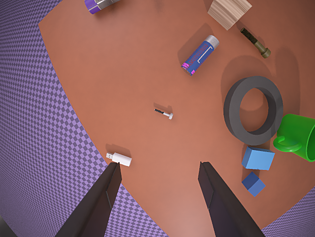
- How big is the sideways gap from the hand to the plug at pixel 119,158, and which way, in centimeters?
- Left by 6.6 centimeters.
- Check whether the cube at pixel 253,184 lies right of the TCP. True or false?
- True.
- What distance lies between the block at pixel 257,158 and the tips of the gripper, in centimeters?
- Around 20.3 centimeters.
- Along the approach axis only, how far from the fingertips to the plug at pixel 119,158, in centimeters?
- Around 11.3 centimeters.
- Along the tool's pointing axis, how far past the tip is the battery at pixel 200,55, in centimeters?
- Around 11.6 centimeters.
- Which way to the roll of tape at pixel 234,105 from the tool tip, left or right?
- Right.
